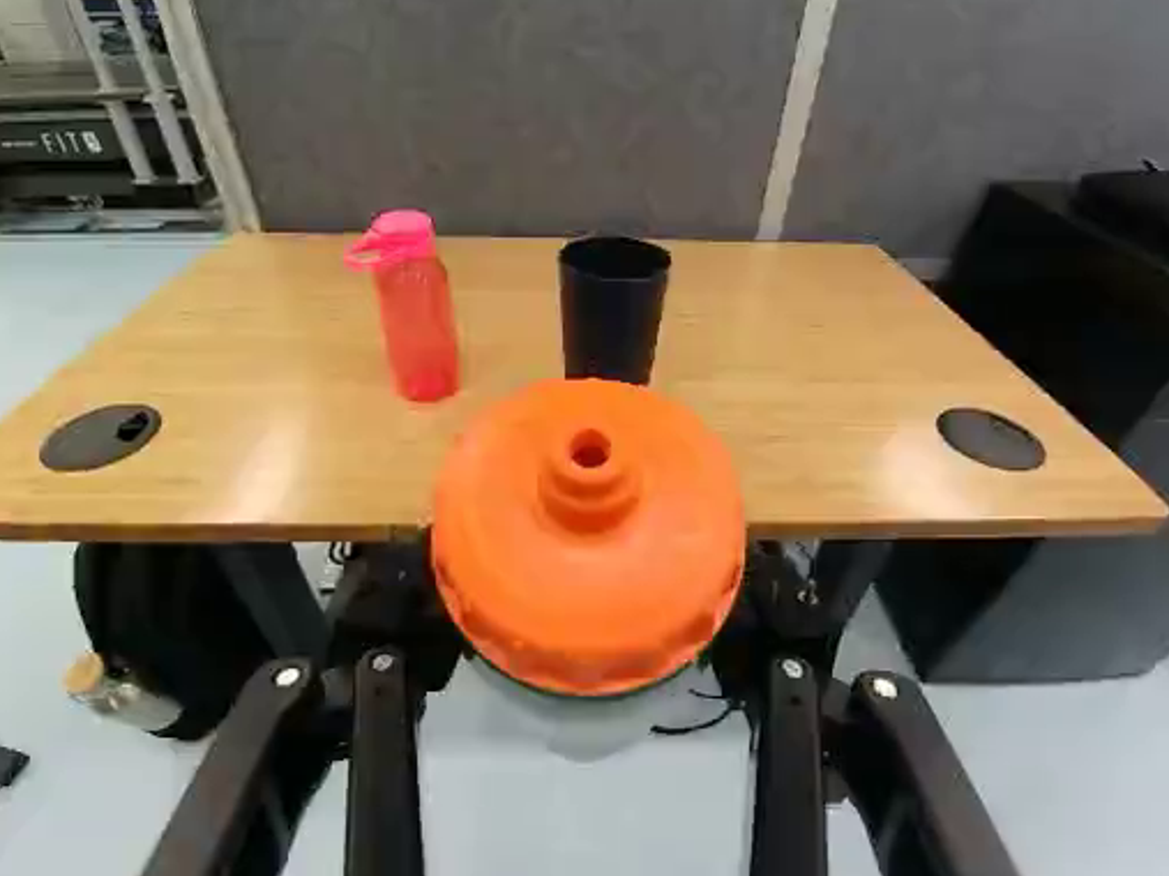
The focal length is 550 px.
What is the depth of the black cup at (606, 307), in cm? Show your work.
Real size ≈ 8.0 cm
Endpoints: (560, 303), (661, 313)
Apparent size = √((661 − 560)² + (313 − 303)²) = 101 px
Depth = focal length × real size / apparent size = 550 × 8.0 / 101 = 43.6 cm
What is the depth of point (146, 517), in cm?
43.4
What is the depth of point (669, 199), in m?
0.91
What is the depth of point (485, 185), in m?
0.88
